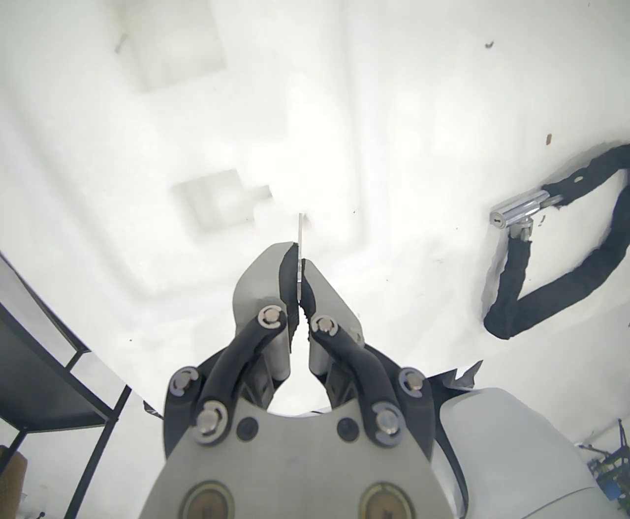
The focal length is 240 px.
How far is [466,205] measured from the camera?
20.4 cm

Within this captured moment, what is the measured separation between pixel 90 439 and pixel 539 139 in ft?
6.684

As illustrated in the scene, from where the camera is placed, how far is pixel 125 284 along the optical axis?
20.1cm

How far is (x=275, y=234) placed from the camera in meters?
0.196

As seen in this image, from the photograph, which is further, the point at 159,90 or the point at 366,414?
the point at 159,90

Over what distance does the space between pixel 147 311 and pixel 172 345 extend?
0.047 metres

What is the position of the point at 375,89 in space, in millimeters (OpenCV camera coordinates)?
(50, -117, 153)

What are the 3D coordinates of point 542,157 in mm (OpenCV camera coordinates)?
(213, -93, 191)

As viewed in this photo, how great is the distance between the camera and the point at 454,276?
9.51 inches

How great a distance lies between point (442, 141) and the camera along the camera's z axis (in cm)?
17.5

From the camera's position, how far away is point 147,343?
23.5 cm

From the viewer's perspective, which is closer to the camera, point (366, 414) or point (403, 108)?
point (366, 414)

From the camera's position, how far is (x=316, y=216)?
0.192m

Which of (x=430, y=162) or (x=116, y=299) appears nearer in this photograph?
(x=430, y=162)

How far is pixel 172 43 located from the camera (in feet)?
0.423

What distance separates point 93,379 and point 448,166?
1.554m

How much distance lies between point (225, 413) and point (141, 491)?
8.196ft
